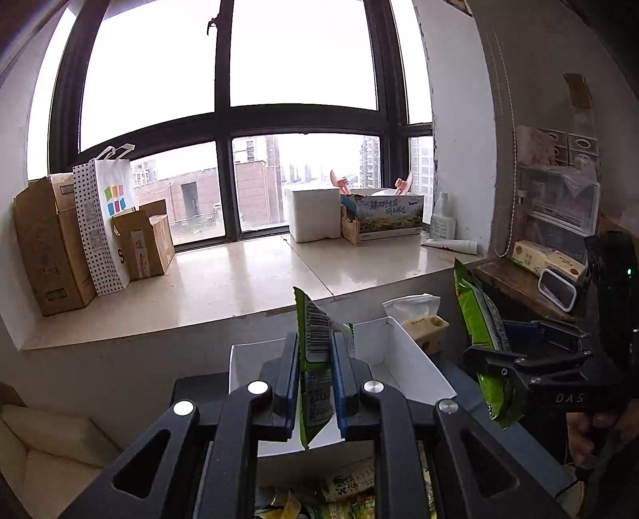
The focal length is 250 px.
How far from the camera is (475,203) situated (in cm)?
64.9

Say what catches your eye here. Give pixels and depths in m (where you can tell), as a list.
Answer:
- green snack packet (314,331): 0.109 m
- cluttered wooden shelf (519,280): 0.524 m
- cream cushion (50,448)
- open white box (403,359): 0.392 m
- dotted paper bag (104,224)
- windowsill (248,280): 0.582 m

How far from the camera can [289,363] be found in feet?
0.30

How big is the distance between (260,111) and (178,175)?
15.36 inches

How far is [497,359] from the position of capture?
12.9 centimetres

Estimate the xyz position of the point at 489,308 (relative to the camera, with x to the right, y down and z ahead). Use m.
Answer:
(0.145, 0.027, 0.166)

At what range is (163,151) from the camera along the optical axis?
0.70 metres

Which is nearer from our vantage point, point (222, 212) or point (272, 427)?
point (272, 427)

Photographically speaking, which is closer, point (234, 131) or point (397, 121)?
point (234, 131)

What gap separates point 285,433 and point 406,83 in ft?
4.12

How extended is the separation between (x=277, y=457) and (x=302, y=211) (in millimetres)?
705

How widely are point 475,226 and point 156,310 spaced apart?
932mm

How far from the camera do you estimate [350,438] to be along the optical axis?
0.208 feet

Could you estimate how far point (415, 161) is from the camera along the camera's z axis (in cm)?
91.5

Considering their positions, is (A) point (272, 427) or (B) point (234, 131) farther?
(B) point (234, 131)

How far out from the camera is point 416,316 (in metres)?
0.47

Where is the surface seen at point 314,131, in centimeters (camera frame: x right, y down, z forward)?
(-0.2, -58.2, 85.8)

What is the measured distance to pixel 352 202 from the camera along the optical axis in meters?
0.78
